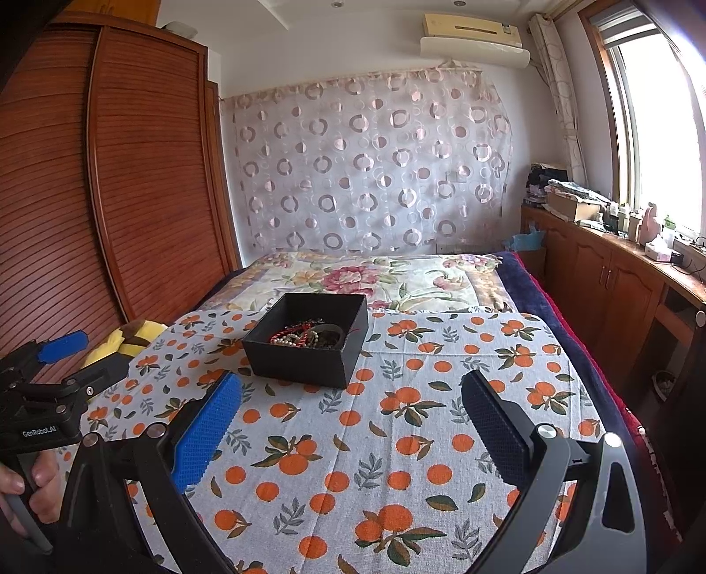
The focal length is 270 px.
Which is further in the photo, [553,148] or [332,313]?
[553,148]

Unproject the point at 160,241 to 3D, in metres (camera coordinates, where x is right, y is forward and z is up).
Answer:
(-0.787, 0.903, 0.232)

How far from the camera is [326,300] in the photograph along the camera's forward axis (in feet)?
1.275

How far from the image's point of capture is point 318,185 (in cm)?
202.8

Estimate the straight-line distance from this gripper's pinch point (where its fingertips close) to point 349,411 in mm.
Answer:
158

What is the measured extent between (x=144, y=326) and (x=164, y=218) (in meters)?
0.589

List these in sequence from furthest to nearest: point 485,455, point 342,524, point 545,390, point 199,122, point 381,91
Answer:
point 381,91, point 199,122, point 545,390, point 485,455, point 342,524

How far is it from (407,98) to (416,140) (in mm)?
354

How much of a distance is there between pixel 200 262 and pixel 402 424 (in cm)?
125.1

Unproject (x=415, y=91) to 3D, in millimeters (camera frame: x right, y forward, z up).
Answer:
(486, 1574, 1554)

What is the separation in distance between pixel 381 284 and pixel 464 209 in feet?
4.028

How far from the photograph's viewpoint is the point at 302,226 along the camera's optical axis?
219.8cm

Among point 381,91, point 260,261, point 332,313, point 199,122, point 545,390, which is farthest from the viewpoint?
point 381,91

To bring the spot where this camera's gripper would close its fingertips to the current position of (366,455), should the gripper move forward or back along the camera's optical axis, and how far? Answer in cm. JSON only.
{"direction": "forward", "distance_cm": 8.6}

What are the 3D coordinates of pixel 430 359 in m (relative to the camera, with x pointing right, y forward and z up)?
(0.098, 0.323, -0.076)

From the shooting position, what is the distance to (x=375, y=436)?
23.4 cm

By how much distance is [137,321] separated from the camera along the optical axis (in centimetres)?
56.0

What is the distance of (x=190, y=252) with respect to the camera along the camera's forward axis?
109.8 centimetres

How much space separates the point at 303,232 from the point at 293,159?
0.628 m

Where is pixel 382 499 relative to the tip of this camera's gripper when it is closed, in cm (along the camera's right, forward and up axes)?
(2.4, 4.4, -12.5)

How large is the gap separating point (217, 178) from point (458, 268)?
1325 mm

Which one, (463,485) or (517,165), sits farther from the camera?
(517,165)

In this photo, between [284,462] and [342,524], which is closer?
[342,524]

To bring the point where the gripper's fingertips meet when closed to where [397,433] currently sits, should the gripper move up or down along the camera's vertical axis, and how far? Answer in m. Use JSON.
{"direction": "down", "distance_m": 0.092}

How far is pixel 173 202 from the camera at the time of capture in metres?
0.954

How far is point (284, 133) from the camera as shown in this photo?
73.25 inches

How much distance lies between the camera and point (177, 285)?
101.7 centimetres
